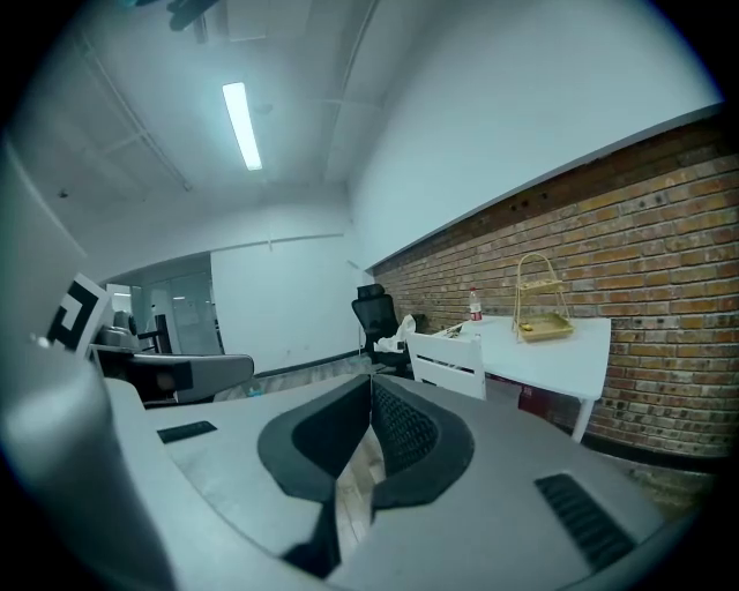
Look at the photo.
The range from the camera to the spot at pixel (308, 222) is 2.63 metres.
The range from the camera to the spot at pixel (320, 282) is 2.68 metres.
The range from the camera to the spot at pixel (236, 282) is 2.28 metres.
